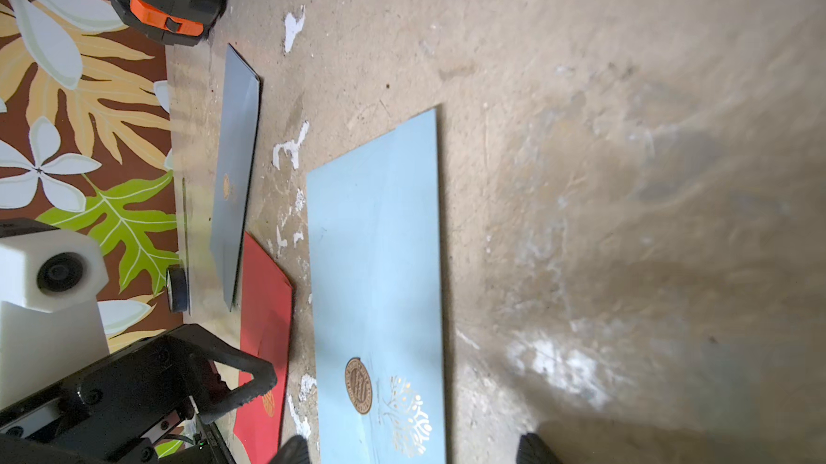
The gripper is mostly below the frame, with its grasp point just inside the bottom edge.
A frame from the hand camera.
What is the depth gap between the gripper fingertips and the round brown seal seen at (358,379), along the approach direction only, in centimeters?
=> 6.2 cm from the fingertips.
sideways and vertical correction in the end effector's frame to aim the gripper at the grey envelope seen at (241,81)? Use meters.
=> The in-plane displacement from the gripper axis to the grey envelope seen at (241,81) amounts to 0.147 m to the left and 0.103 m up.
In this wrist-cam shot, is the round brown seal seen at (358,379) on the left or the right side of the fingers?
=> Easy: left.
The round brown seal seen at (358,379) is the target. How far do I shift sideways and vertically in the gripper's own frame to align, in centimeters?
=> Move the gripper 2.9 cm to the left and 3.3 cm down.
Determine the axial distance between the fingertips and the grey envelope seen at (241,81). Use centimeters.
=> 24.6 cm more.
